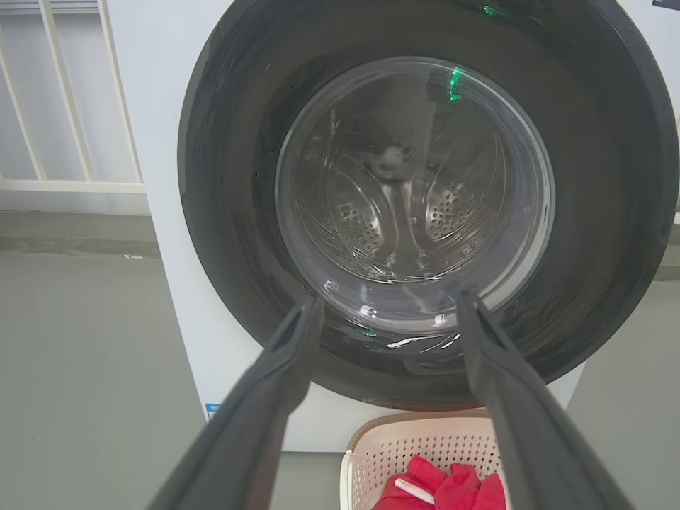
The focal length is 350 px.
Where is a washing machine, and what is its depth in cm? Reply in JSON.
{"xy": [405, 151], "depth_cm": 39.0}
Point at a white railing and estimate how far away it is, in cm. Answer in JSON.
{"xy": [2, 183], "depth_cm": 101.3}
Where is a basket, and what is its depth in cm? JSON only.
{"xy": [449, 438], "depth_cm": 52.8}
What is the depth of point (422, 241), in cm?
44.4
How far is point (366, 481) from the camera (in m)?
0.484
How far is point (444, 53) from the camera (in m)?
0.316
